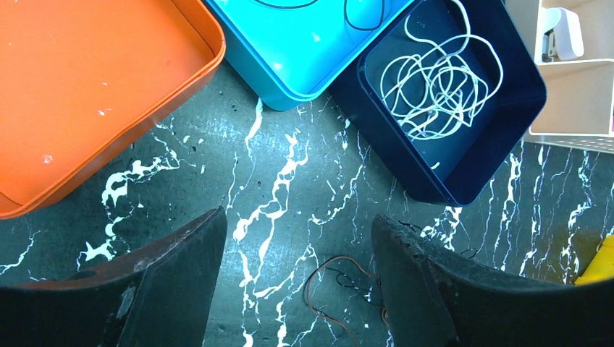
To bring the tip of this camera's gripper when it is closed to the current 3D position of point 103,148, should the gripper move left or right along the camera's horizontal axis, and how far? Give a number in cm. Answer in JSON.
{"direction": "left", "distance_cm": 12.0}

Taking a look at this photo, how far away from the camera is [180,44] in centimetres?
25.4

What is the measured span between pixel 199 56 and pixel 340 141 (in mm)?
151

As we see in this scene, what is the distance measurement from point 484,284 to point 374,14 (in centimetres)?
32.2

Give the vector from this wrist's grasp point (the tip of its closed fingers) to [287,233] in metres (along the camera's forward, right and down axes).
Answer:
(0.150, -0.011, 0.036)

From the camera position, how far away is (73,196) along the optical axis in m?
0.233

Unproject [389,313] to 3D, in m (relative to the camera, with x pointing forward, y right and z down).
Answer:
(0.118, 0.033, 0.052)

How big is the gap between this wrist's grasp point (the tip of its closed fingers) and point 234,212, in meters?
0.143

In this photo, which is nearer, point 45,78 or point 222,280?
point 45,78

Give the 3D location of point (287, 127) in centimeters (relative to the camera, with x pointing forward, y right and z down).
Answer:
(29.3, -1.3, -4.6)

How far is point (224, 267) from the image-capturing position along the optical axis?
278 millimetres

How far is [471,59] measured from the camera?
372mm

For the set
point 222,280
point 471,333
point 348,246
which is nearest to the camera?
point 471,333

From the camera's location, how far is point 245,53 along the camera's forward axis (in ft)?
0.761

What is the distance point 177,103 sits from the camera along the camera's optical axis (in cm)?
23.9

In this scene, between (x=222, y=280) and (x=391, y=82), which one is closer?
(x=222, y=280)

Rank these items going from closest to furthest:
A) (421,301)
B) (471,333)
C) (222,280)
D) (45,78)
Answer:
(471,333) → (421,301) → (45,78) → (222,280)

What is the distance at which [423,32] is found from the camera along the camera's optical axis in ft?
1.125

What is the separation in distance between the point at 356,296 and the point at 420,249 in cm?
26.2

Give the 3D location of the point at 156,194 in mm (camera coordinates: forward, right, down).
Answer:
(254, -118, 15)

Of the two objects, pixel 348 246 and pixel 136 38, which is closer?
pixel 136 38

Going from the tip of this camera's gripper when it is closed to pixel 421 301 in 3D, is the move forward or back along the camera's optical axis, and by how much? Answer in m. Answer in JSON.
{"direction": "back", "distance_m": 0.064}

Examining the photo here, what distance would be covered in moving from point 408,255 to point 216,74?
0.230 meters

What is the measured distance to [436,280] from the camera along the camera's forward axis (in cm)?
7.7

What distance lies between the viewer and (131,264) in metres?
0.080

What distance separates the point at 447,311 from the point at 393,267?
41mm

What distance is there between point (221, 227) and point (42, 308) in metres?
0.093
